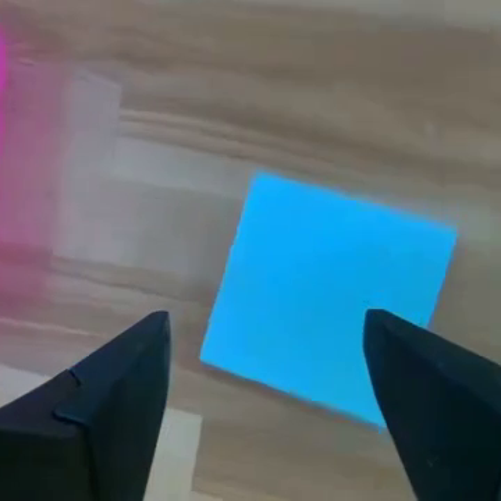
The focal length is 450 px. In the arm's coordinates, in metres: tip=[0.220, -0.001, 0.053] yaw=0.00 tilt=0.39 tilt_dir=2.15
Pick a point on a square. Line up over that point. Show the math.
Square: pixel (336, 256)
Spot straight below the gripper: (292, 296)
Offset right in the picture ≈ 0.016 m
Offset up in the picture ≈ 0.015 m
Picture right, in the arm's axes = (cos(yaw), sin(yaw)) = (cos(0.00), sin(0.00)) = (1.000, 0.000)
Picture up, in the arm's axes = (-sin(yaw), cos(yaw)) = (0.000, 1.000)
Move = offset right · picture right + offset up · picture up = 0.016 · (1.000, 0.000) + 0.015 · (0.000, 1.000) = (0.016, 0.015) m
Target = tip + move = (0.220, -0.001) + (0.016, 0.015) = (0.236, 0.014) m
Distance to move = √(0.016² + 0.015²) = 0.022 m
Lined up to begin with (within 0.02 m)? 0.022 ≥ 0.02, so no
